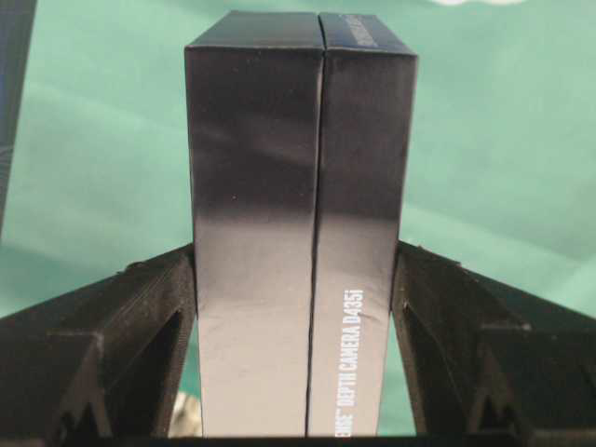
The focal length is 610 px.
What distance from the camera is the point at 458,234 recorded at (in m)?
0.485

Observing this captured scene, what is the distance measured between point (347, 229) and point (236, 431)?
69 mm

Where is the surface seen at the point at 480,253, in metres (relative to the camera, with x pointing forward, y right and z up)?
(0.489, 0.149, -0.018)

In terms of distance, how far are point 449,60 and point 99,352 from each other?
0.405 m

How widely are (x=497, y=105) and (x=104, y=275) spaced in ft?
1.144

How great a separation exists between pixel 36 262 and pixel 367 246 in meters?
0.456

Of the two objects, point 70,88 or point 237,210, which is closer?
point 237,210

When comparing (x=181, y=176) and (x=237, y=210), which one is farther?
(x=181, y=176)

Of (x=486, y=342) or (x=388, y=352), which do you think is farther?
(x=388, y=352)

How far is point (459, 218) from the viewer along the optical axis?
18.92 inches

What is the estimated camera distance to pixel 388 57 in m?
0.114

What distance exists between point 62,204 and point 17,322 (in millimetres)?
434

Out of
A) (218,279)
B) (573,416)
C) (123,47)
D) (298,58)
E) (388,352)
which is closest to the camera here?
(573,416)

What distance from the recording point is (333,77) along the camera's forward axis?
0.115 meters

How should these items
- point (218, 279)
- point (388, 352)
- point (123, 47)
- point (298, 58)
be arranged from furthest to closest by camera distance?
point (388, 352)
point (123, 47)
point (218, 279)
point (298, 58)

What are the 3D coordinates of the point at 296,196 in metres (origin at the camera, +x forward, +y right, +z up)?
(0.128, 0.000, 0.007)

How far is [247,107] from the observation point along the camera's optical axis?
0.385 feet

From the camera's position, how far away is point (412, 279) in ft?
0.425

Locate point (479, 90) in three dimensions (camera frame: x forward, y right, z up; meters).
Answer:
(0.448, 0.136, 0.104)

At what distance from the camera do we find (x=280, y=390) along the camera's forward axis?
0.159 meters

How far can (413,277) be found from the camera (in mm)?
128

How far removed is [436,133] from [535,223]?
108 mm

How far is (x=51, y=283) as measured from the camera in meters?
0.529
